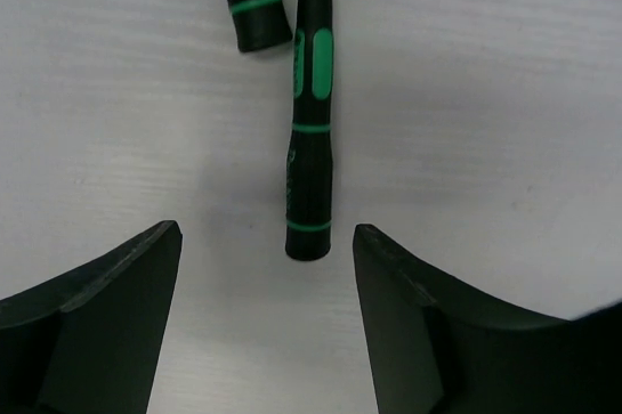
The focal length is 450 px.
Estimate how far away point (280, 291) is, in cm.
18.3
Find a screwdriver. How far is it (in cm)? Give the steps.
Pixel: (311, 145)
Opposite edges: (294, 80), (332, 81)
Apparent size = sqrt((332 - 294)^2 + (81 - 80)^2) = 38 px
Actual size ≈ 1.2 cm
Distance = focal length * actual size / apparent size = 450 * 1.2 / 38 = 14.2 cm
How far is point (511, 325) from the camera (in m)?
0.07
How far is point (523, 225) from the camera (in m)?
0.17
